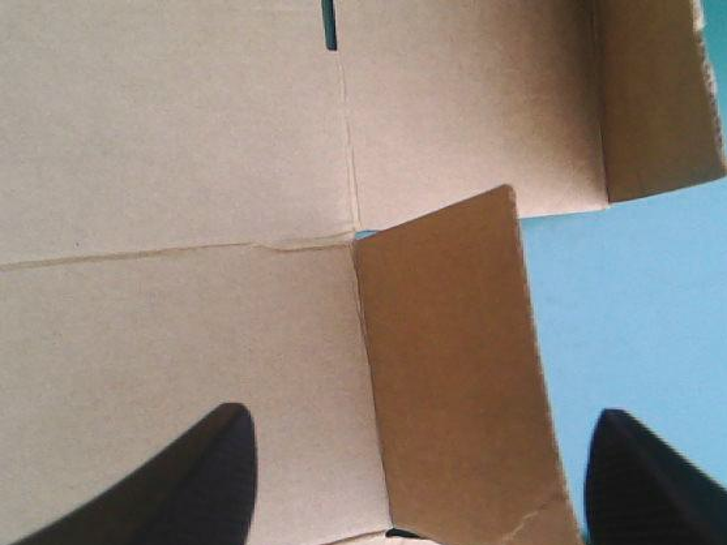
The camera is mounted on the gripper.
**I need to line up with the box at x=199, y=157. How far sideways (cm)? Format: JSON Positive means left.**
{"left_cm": 6.9}

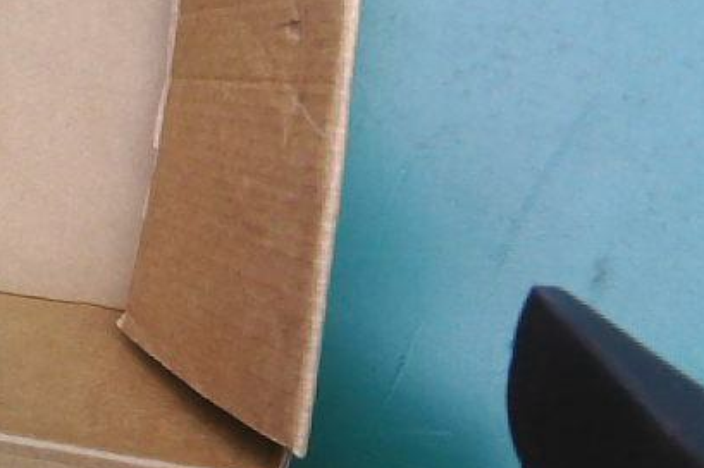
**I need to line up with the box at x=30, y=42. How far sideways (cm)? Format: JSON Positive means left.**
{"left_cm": 7.8}

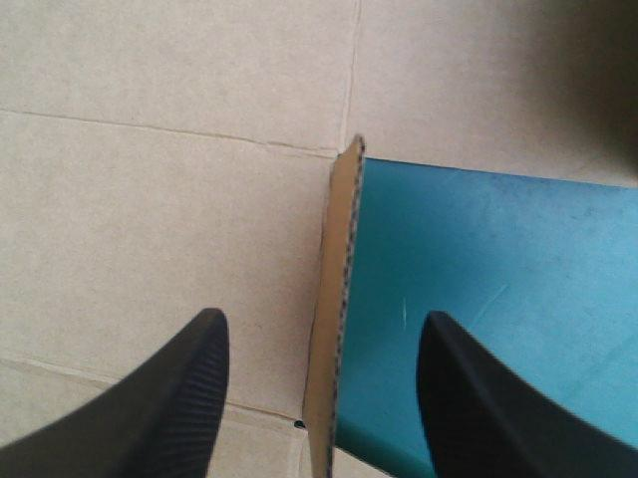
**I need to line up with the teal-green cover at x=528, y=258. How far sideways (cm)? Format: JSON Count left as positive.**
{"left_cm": -7.1}

